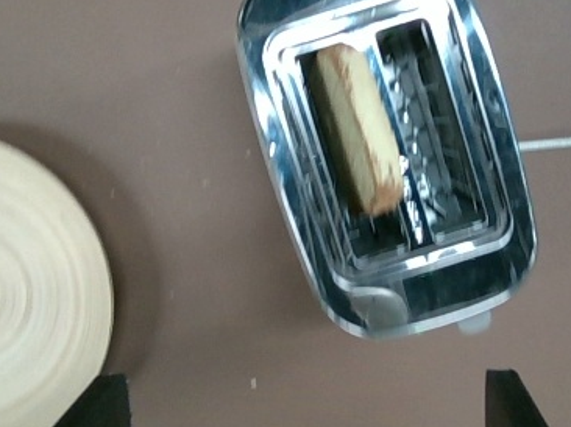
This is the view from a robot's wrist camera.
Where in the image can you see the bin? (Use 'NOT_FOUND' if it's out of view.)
NOT_FOUND
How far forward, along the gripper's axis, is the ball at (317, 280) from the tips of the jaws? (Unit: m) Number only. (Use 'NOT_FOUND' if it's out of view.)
NOT_FOUND
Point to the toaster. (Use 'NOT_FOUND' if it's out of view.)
(432, 292)
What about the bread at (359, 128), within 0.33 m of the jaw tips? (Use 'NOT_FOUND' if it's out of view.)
yep
